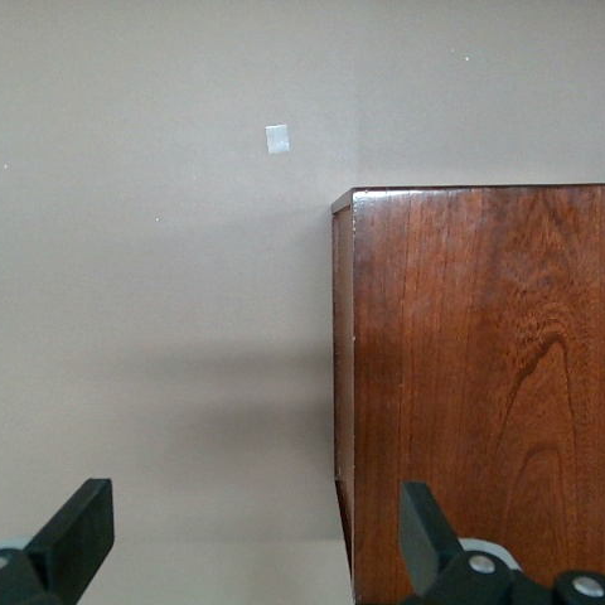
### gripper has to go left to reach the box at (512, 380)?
No.

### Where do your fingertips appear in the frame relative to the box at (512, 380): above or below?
Below.

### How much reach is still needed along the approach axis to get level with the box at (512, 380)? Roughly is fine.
21cm.

